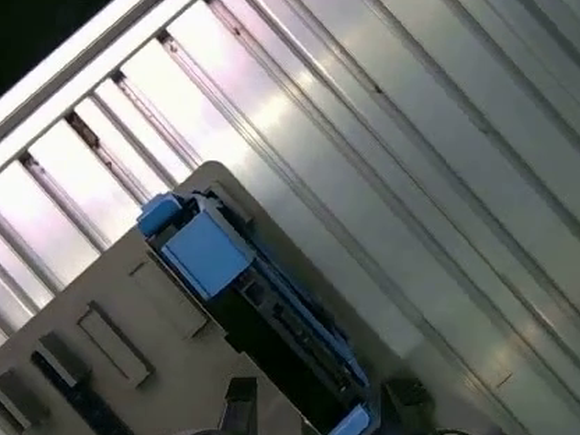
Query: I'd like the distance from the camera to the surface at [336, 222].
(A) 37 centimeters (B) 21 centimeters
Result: (A)
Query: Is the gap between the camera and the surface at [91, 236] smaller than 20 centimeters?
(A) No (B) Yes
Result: (A)
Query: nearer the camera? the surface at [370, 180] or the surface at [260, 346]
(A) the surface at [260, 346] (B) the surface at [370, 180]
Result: (A)
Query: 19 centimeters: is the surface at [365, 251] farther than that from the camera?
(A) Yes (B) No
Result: (A)
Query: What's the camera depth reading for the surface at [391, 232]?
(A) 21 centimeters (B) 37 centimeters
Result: (B)
